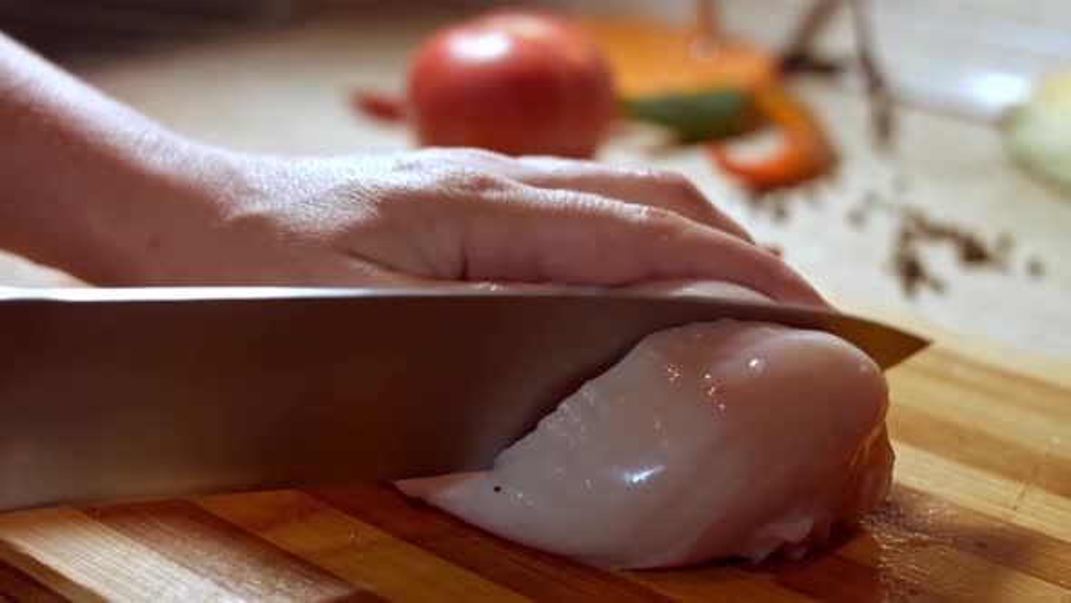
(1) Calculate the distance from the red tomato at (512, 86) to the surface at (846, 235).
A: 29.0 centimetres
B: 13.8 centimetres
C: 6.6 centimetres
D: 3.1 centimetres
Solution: B
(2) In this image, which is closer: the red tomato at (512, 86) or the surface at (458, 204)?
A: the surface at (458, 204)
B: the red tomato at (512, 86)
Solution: A
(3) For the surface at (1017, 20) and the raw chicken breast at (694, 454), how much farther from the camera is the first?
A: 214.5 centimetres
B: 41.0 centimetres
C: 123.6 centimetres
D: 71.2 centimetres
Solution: B
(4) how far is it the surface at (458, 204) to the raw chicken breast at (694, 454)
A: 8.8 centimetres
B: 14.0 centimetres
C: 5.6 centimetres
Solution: A
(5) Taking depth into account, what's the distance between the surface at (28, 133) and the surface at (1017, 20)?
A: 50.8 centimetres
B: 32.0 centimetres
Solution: A
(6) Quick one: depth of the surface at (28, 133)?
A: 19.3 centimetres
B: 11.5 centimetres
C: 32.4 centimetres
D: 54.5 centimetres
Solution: D
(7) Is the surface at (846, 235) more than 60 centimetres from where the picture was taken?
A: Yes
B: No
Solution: A
